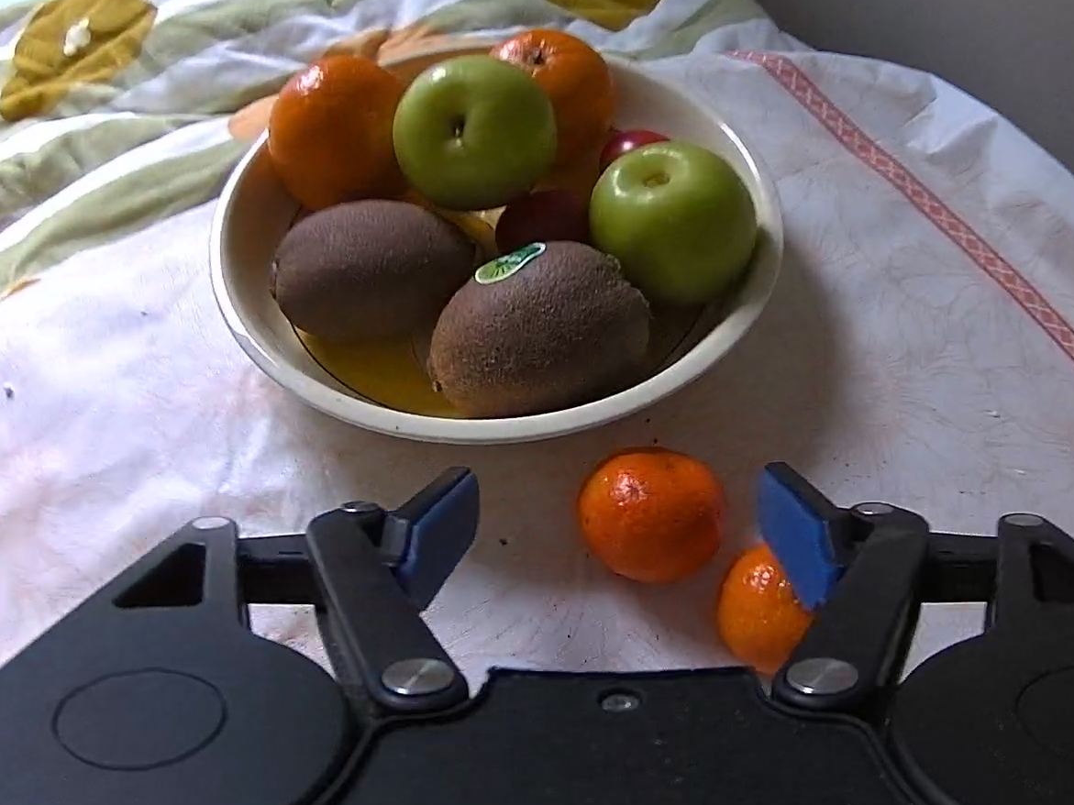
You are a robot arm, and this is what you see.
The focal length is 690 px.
Question: If the large orange near (648, 505) should be pushed away from the green apple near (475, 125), do the fingers go on its right or left side in the camera image?
Answer: left

Question: Which sideways nudge to the large orange near (648, 505) is the risky one with the green apple nearby, left or right from the camera's view?
Answer: left

Question: If y increases upward from the bottom of the image, is the y of the green apple minus the y of the brown kiwi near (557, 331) negative or positive?
Answer: positive

